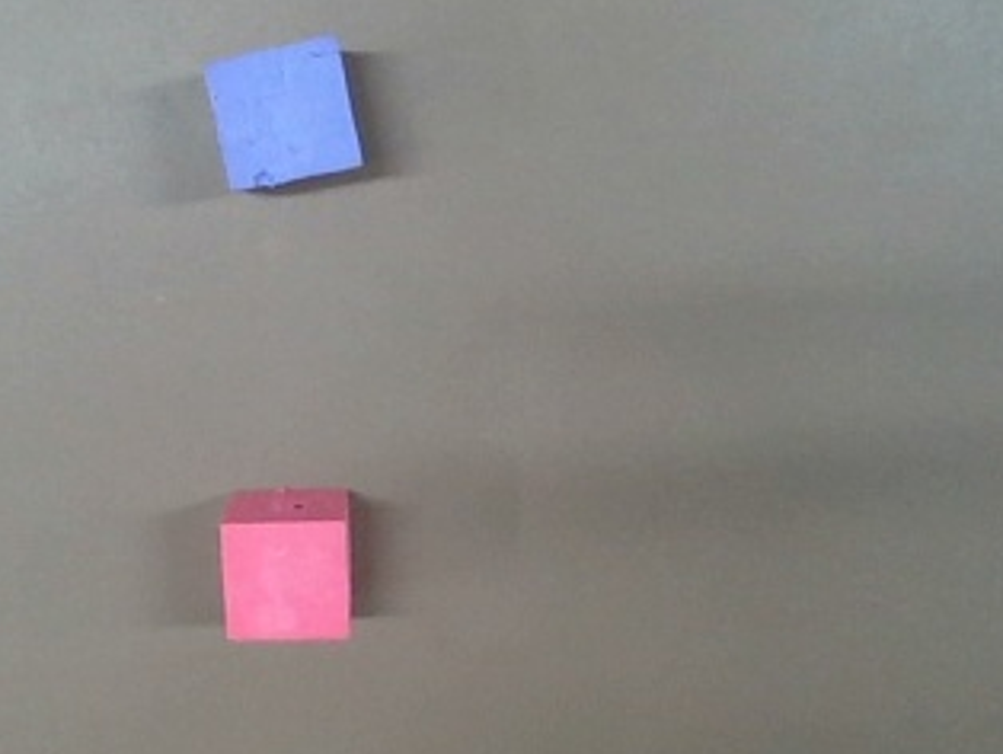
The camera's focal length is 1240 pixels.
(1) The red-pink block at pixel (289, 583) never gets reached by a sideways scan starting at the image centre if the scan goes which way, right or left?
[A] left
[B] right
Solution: B
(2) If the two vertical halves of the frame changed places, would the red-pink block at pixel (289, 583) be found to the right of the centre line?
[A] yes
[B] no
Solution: A
